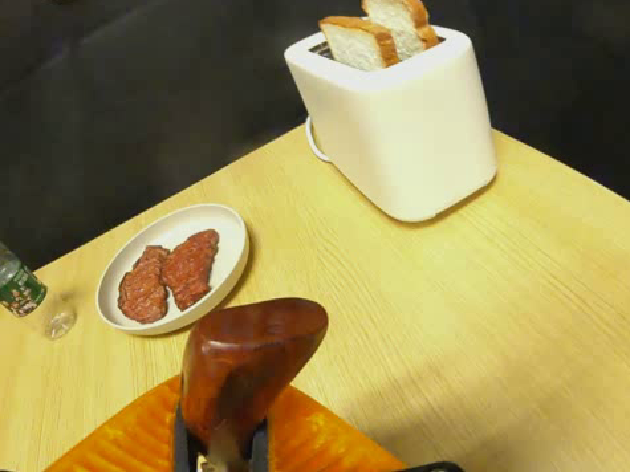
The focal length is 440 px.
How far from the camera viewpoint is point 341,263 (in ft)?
1.312

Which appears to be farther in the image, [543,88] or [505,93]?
[505,93]

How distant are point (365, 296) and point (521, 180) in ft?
0.641

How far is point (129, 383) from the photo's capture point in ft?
1.208

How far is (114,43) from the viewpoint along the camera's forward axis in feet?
1.664

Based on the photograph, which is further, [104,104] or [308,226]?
[104,104]

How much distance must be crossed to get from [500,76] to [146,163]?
0.670 meters

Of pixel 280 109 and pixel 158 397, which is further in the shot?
pixel 280 109

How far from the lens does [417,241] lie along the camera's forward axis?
0.381 metres

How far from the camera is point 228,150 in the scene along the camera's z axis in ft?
2.235

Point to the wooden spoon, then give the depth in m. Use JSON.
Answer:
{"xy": [244, 361], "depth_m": 0.088}

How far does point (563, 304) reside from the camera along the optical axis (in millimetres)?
270

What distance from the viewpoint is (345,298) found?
0.365 metres

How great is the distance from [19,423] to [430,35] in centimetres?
60.1

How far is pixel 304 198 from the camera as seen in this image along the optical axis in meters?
0.505

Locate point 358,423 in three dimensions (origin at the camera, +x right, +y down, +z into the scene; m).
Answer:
(0.037, 0.147, 0.269)

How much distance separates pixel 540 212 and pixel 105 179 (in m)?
0.622

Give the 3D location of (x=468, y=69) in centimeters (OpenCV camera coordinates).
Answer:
(12.6, -13.7, 29.2)
